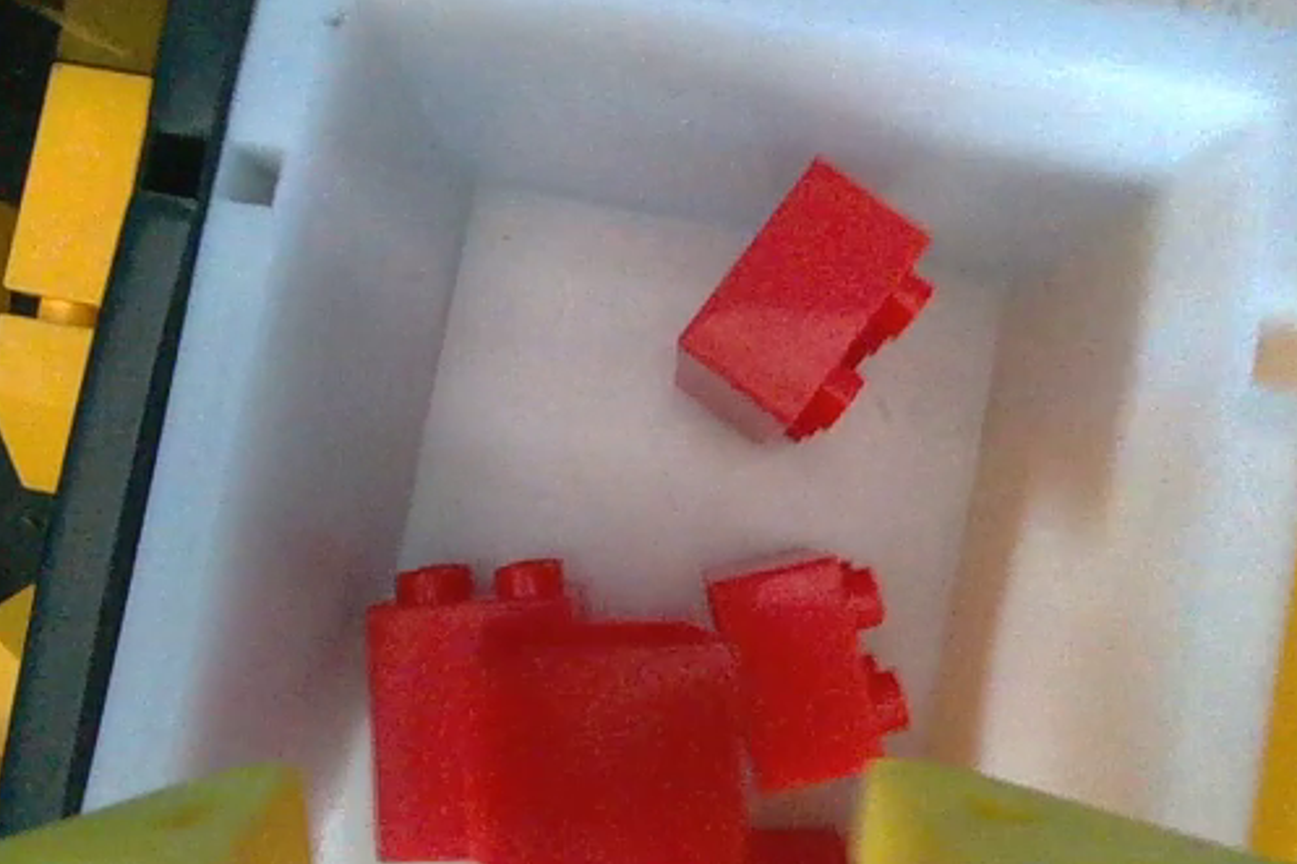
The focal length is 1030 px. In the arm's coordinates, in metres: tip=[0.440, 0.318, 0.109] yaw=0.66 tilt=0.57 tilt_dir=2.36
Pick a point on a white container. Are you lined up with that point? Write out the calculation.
White container: at (515, 134)
Going straight down, the gripper lands at: (604, 743)
Offset right in the picture: about -0.014 m
Offset up in the picture: about 0.087 m
Picture right, in the arm's axes = (cos(yaw), sin(yaw)) = (cos(0.66), sin(0.66)) = (0.790, 0.613)
Picture up, in the arm's axes = (-sin(yaw), cos(yaw)) = (-0.613, 0.790)
Move = offset right * picture right + offset up * picture up = -0.014 * (0.790, 0.613) + 0.087 * (-0.613, 0.790) = (-0.064, 0.060) m
Goal = tip + move = (0.440, 0.318) + (-0.064, 0.060) = (0.376, 0.378) m
Length of the move = sqrt((-0.064)^2 + 0.060^2) = 0.088 m
Lined up (within 0.02 m)? 0.088 >= 0.02, so no
